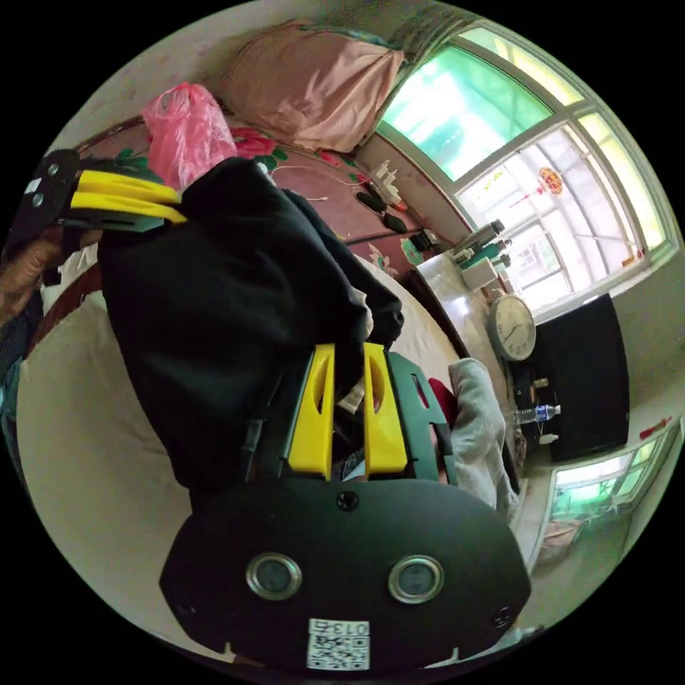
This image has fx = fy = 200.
I need to know if pixel (x=483, y=307) is closer than 64 cm to the camera.
A. No
B. Yes
A
How far is pixel (x=414, y=243) from me, looking through this camera?
A. 108 cm
B. 233 cm
A
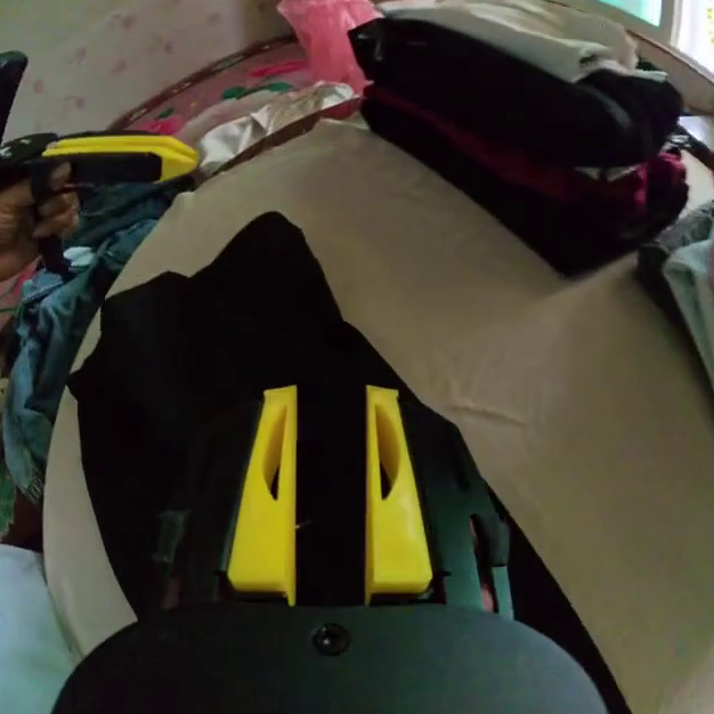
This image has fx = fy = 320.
I need to know if pixel (x=556, y=392) is closer than 63 cm to the camera.
A. Yes
B. No
A
How far is pixel (x=557, y=238) from me, looking through this camera?
A. 73 cm
B. 33 cm
B
